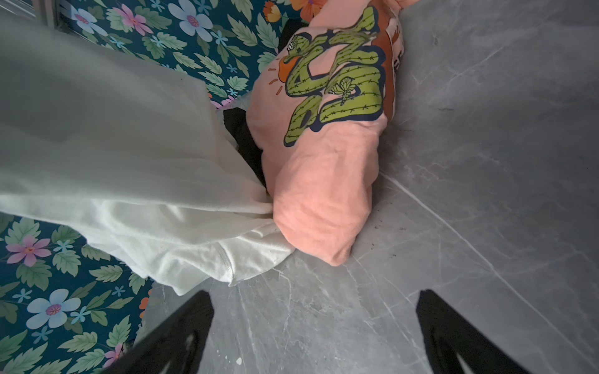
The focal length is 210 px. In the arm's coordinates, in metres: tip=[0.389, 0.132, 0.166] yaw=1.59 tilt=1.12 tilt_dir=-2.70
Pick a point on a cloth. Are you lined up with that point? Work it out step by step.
Cloth: pixel (323, 95)
Going straight down, the gripper lands at: (412, 299)
Gap right in the picture ≈ -0.034 m
Gap up in the picture ≈ 0.207 m
Picture right, in the arm's axes = (cos(yaw), sin(yaw)) = (cos(1.59), sin(1.59)) = (-0.019, 1.000)
Picture up, in the arm's axes = (-sin(yaw), cos(yaw)) = (-1.000, -0.019)
Move = gap right × picture right + gap up × picture up = -0.034 × (-0.019, 1.000) + 0.207 × (-1.000, -0.019) = (-0.206, -0.038) m
New position = tip + move = (0.389, 0.132) + (-0.206, -0.038) = (0.183, 0.094) m
Length of the move = √((-0.206)² + (-0.038)²) = 0.209 m
Lined up (within 0.02 m)? 0.209 ≥ 0.02, so no
